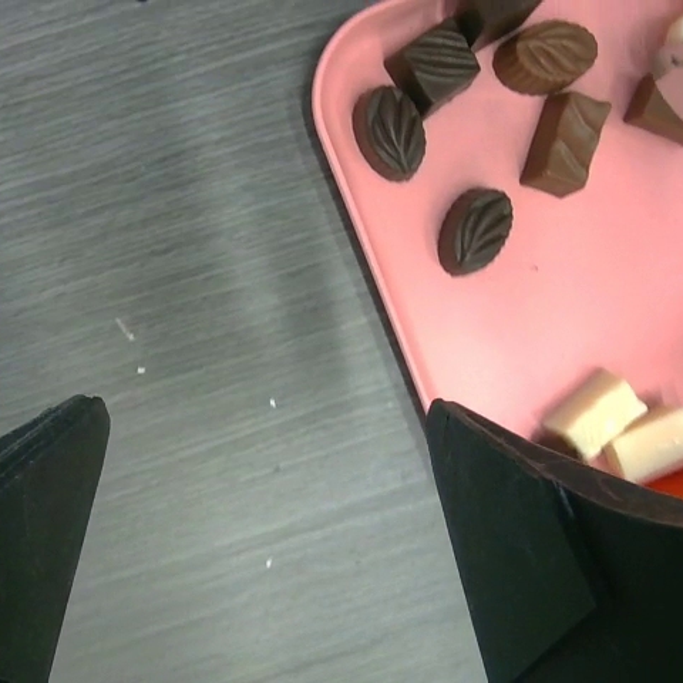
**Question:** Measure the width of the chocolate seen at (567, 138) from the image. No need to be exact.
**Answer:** 1 inch

